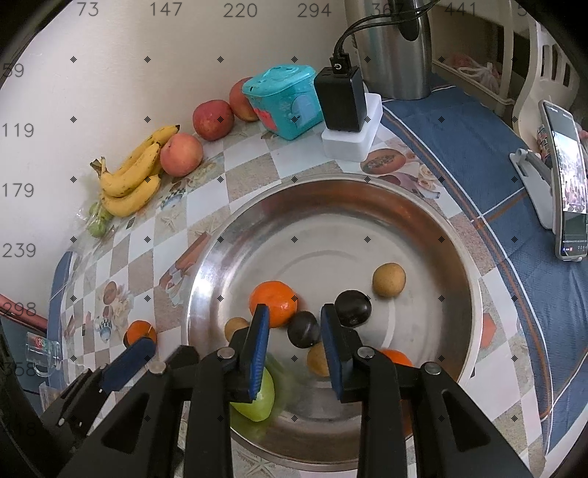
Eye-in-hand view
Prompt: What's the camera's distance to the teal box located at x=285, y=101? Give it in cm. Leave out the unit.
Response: 21.7

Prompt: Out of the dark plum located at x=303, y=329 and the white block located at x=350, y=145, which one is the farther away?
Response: white block

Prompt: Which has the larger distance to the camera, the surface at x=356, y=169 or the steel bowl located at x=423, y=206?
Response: surface at x=356, y=169

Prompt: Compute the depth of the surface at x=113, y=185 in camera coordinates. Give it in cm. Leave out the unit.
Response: 29.6

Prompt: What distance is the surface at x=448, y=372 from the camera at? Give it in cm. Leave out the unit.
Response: 10.8

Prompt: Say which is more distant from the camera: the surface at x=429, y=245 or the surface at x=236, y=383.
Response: surface at x=429, y=245

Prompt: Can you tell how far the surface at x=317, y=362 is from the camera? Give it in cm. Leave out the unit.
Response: 13.8

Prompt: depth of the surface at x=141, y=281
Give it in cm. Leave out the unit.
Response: 25.8

